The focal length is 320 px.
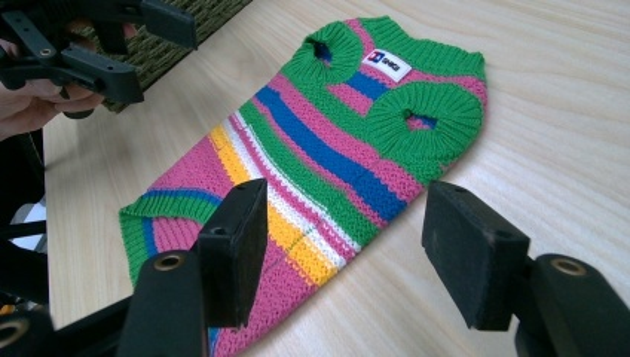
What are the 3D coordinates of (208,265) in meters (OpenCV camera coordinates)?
(-0.020, 0.017, 0.061)

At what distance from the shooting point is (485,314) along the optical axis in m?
0.067

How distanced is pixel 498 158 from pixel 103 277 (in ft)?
0.945

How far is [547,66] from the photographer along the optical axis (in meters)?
0.185

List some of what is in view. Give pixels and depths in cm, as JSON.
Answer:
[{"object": "sweater", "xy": [327, 155], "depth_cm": 20.5}]

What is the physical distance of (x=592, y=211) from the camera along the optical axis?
0.144 m

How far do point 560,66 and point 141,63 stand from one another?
0.371 m

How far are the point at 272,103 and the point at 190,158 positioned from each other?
0.080 metres

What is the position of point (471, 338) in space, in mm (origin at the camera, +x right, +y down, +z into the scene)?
(68, 70, 139)

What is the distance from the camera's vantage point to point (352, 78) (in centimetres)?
23.5

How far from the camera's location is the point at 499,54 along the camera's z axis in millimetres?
202

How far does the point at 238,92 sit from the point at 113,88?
0.404ft

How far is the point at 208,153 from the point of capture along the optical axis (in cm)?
25.5

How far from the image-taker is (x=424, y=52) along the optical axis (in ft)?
0.708

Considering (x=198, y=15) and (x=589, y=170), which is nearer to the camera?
(x=589, y=170)

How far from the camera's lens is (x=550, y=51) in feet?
0.620

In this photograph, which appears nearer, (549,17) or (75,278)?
(549,17)

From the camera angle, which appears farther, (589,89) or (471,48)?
(471,48)
